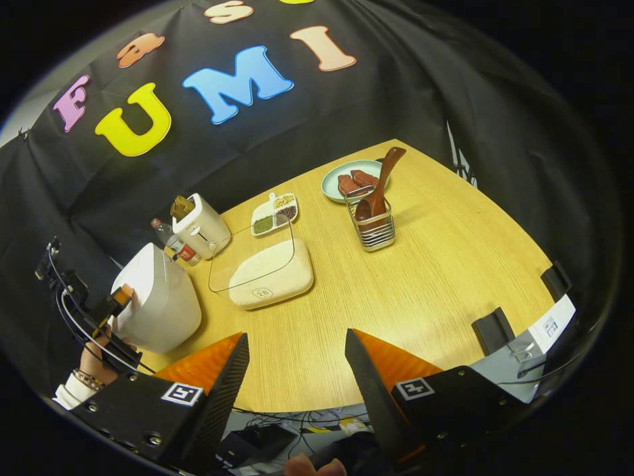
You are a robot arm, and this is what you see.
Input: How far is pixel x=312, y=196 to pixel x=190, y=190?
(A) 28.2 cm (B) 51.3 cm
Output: B
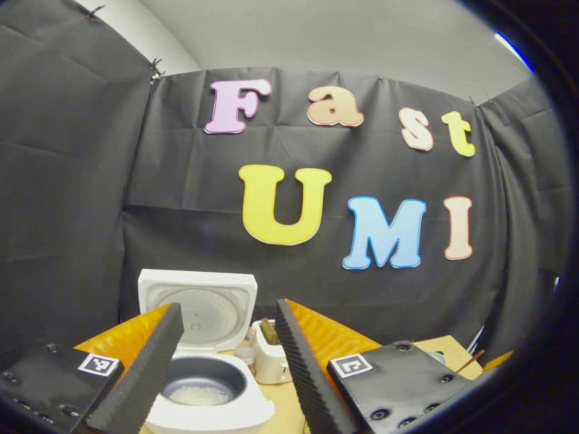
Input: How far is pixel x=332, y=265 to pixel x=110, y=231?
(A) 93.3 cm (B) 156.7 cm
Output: A
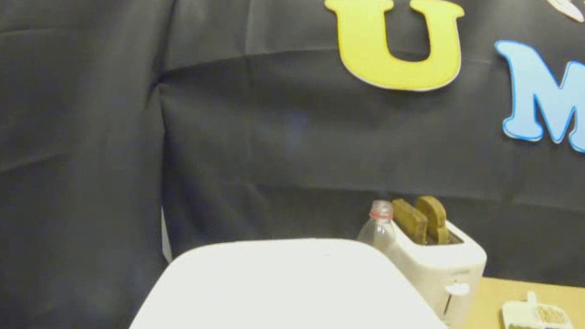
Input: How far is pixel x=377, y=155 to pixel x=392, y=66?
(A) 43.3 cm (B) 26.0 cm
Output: B
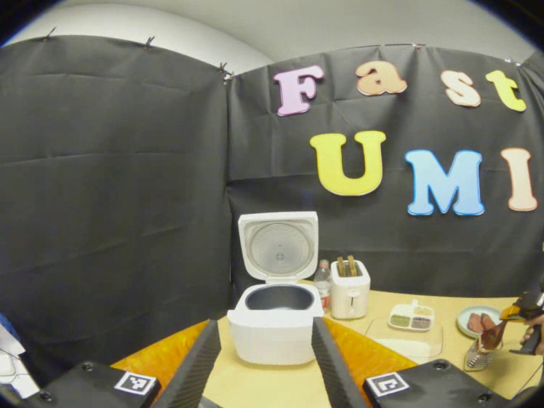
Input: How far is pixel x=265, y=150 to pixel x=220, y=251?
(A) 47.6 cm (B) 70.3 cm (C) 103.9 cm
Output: B
